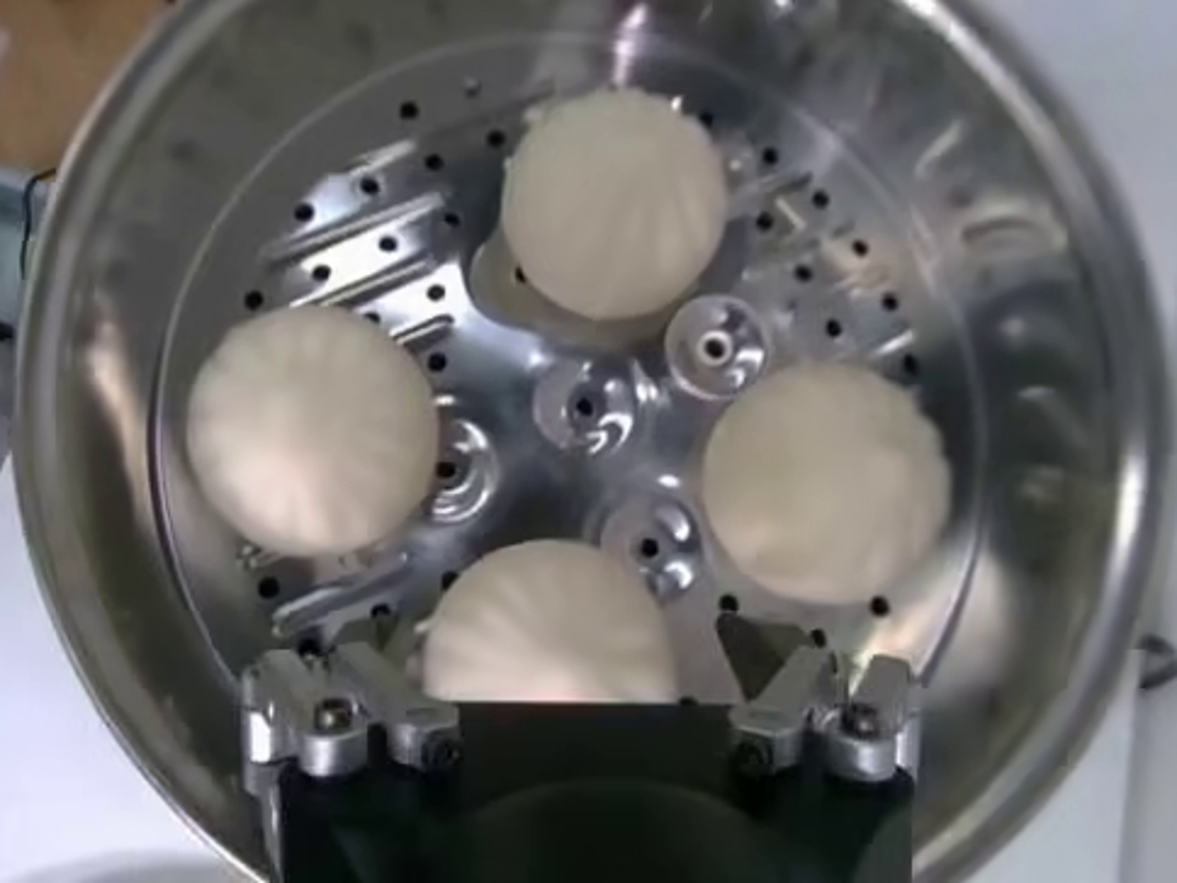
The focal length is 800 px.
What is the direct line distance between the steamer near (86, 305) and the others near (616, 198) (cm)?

About 15.4 centimetres

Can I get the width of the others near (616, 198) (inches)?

About 2.9 inches

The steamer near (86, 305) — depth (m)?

About 0.212 metres

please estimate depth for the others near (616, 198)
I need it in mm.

About 247 millimetres

